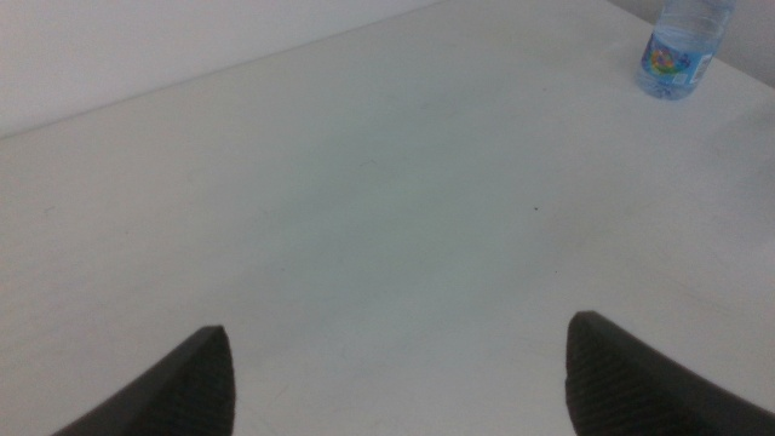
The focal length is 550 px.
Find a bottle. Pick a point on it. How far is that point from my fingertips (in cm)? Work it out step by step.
Where the fingertips would meet: at (405, 360), depth ≈ 11.9 cm
Bottle: at (681, 49), depth ≈ 53.7 cm
Ahead = object depth − fingertip depth = 53.7 − 11.9 = 41.8 cm
Right of the fingertips ≈ 28.2 cm
Down from the fingertips ≈ -19.5 cm
Straight-line distance = √(ahead² + right² + down²) = √(41.8² + 28.2² + (-19.5)²) = 54.1 cm
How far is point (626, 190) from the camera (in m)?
0.500
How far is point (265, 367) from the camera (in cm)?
37.8
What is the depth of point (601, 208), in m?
0.485
